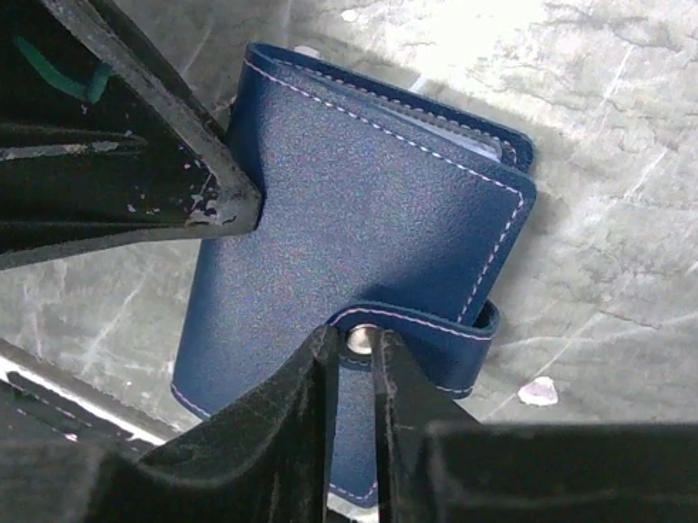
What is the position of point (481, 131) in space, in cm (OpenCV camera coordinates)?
(3.1, -3.0, 14.3)

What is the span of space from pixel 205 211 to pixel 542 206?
81 millimetres

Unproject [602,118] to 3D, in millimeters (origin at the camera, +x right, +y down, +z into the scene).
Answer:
(57, -32, 137)

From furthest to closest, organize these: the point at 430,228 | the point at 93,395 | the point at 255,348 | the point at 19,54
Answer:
the point at 93,395 > the point at 255,348 > the point at 430,228 > the point at 19,54

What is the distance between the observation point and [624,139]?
0.448 ft

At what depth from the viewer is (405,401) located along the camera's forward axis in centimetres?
9.4

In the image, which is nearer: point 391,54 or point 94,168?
point 94,168

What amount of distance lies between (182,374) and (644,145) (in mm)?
139

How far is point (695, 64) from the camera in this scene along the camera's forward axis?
0.416 feet

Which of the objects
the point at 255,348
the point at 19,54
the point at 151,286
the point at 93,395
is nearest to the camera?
the point at 19,54

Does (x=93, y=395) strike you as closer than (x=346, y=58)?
No

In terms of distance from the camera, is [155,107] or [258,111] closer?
[155,107]

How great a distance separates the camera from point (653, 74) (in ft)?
0.428

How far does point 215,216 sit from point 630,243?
3.90 inches

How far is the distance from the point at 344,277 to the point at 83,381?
127 millimetres

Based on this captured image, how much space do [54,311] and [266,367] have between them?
3.76 inches

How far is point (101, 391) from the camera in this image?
0.226 metres

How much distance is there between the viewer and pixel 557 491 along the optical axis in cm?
3.1

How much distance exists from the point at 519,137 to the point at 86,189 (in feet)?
0.313

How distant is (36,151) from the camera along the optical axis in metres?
0.116

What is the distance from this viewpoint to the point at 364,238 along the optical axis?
147 mm

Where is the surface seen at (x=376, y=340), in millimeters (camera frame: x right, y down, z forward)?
(6, 18, 140)

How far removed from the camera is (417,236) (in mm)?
142
